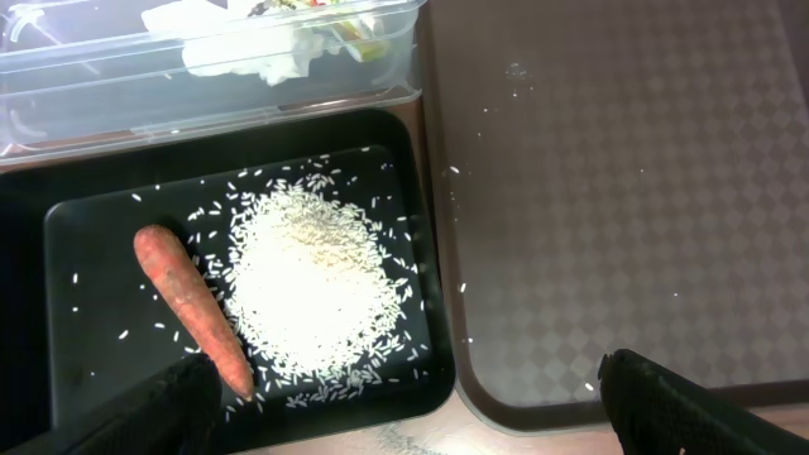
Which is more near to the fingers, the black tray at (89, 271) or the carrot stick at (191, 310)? carrot stick
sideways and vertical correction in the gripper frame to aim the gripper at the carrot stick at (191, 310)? 132 mm left, then 83 mm down
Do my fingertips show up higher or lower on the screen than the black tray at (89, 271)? lower
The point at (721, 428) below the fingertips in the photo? yes
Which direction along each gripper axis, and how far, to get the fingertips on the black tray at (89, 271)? 216 mm left, then 75 mm down, then 164 mm forward
